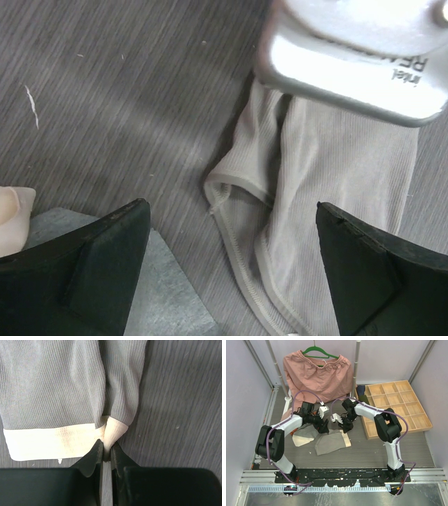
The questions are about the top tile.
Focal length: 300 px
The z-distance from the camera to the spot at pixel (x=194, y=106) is 20.6 cm.
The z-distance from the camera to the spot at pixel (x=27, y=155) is 18.5 cm.
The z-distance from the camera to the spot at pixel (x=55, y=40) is 18.7 cm.
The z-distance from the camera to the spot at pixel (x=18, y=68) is 18.3 cm.
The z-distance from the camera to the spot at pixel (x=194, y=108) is 20.6 cm.
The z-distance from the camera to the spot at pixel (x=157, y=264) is 19.7 cm.
